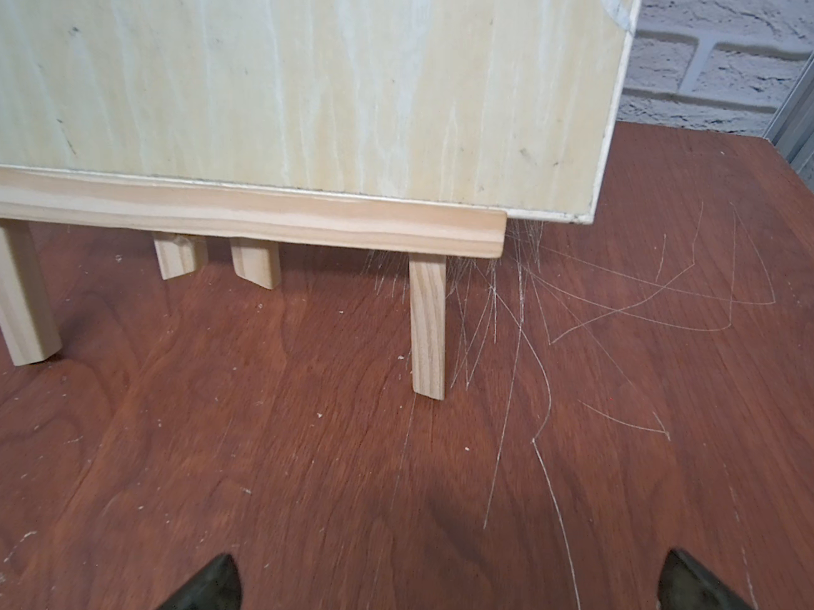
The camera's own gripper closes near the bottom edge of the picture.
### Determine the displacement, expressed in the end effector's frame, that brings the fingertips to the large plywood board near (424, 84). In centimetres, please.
Left 1.0 cm / up 9.5 cm / forward 8.3 cm.

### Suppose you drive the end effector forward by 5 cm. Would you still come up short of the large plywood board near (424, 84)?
Yes.

